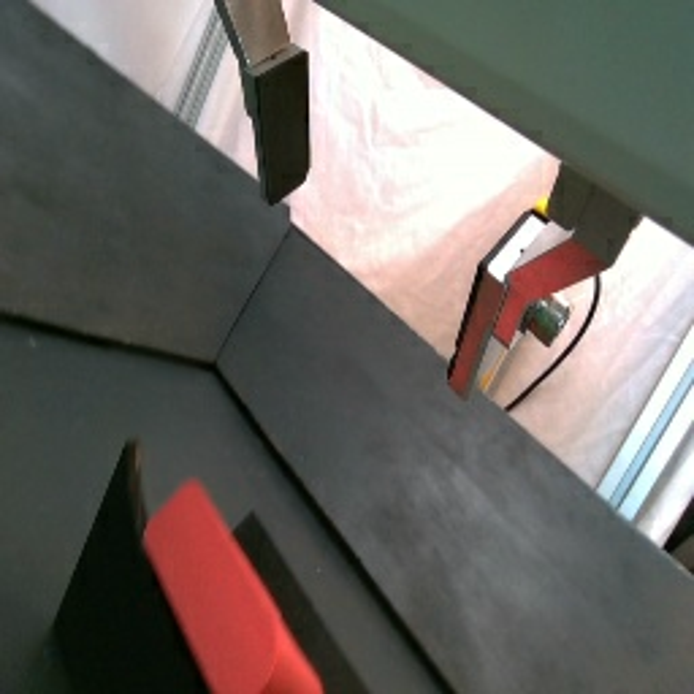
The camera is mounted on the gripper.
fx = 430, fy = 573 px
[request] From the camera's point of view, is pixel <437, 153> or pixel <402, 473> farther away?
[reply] Pixel <437, 153>
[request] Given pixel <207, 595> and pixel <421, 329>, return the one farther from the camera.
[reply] Pixel <421, 329>
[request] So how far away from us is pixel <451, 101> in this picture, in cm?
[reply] ~63.8 cm
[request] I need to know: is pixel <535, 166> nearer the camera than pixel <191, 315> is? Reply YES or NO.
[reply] NO
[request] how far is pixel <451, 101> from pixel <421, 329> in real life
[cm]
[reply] ~27.1 cm
